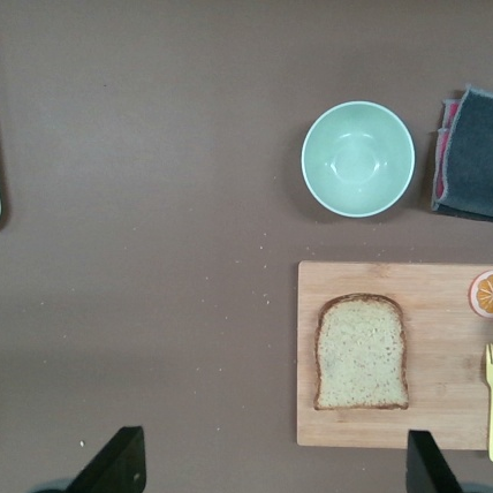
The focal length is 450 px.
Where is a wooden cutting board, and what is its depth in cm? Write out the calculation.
Pixel: (448, 336)
Opposite edges: (432, 433), (436, 264)
Apparent span = √((436 - 432)² + (433 - 264)²) = 169 px
Real span ≈ 21.7 cm
Depth = focal length × real span / apparent span = 450 × 21.7 / 169 = 57.8 cm
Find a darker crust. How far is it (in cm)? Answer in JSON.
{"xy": [361, 296], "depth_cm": 53.0}
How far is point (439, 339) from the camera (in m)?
0.543
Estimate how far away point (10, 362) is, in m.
0.582
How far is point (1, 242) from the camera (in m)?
0.555
